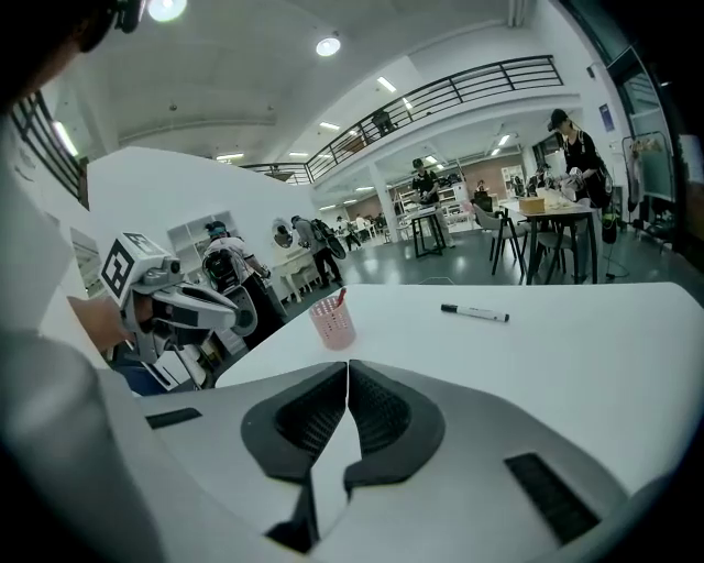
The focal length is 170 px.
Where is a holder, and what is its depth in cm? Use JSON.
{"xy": [332, 322], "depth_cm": 35.6}
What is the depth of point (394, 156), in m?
3.795
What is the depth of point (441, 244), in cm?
296.7
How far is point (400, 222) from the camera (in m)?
4.540
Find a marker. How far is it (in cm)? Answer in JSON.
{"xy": [475, 313], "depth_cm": 30.5}
